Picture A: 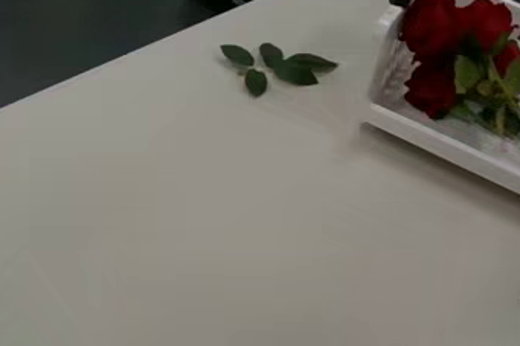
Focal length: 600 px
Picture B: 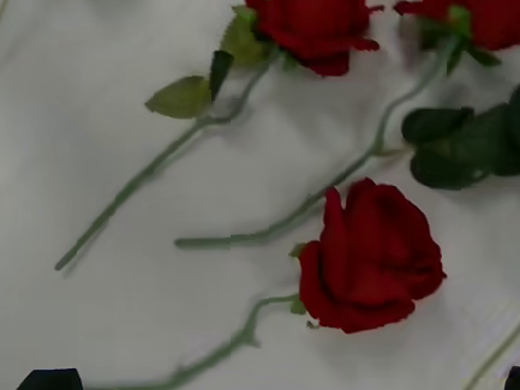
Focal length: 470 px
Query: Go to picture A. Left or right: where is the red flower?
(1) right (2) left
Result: 1
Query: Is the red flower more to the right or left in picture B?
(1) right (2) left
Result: 1
